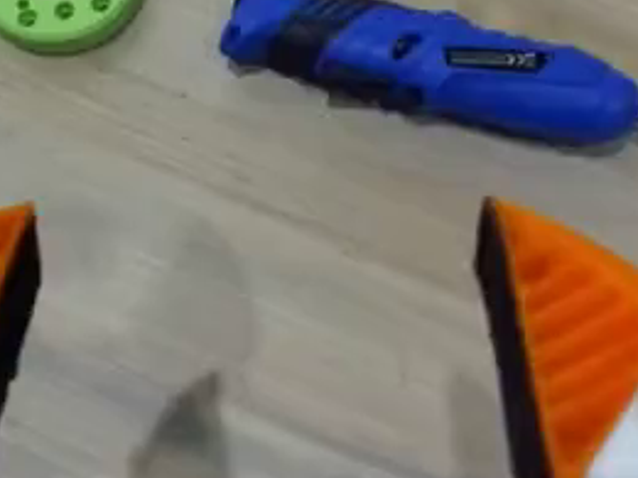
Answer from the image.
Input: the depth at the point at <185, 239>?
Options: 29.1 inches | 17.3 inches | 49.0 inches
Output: 17.3 inches
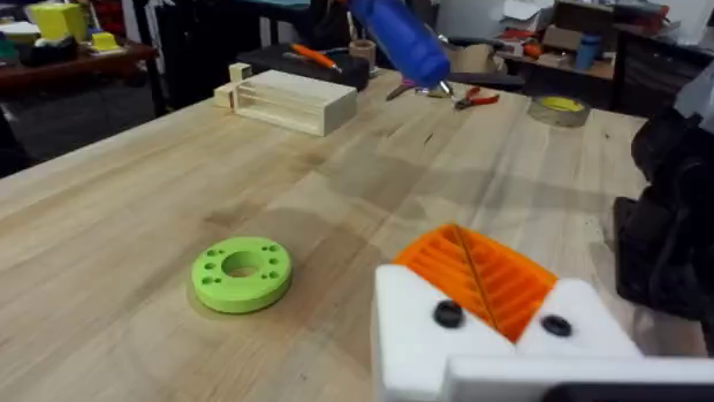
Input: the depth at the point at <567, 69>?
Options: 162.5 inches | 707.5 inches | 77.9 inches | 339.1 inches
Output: 77.9 inches
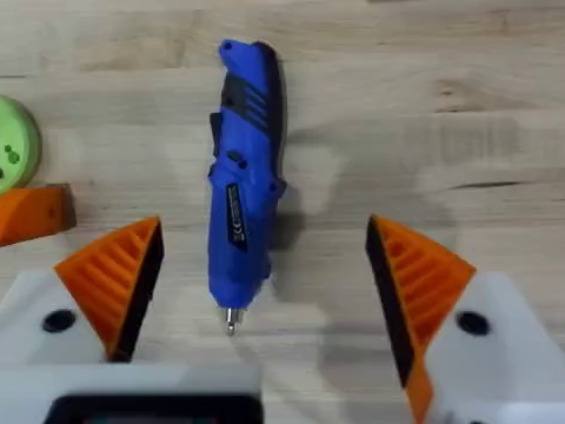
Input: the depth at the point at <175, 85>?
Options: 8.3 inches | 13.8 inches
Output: 13.8 inches
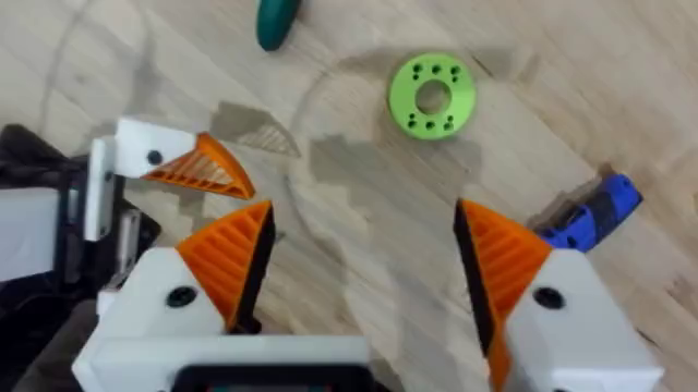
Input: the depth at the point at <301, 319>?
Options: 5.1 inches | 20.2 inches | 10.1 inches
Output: 20.2 inches
